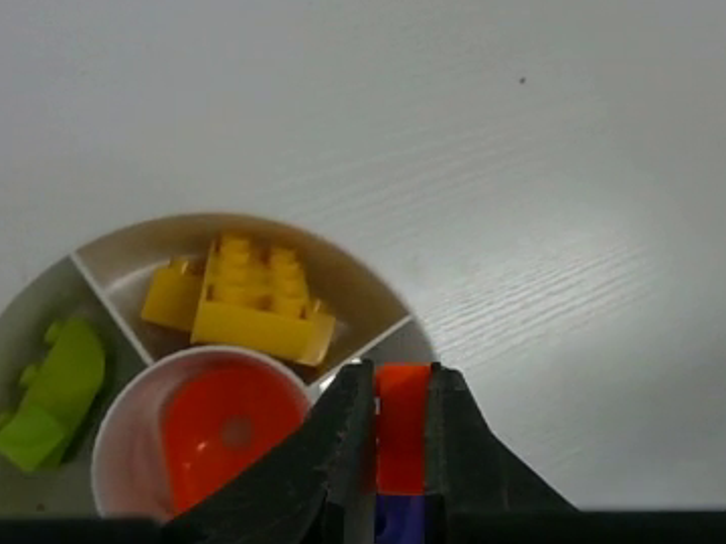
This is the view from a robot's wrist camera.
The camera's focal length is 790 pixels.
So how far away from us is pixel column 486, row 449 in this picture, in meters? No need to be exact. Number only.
0.10
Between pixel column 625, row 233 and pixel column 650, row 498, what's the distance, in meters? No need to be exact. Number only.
0.13
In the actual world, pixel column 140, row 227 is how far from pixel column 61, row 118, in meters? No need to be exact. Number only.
0.12
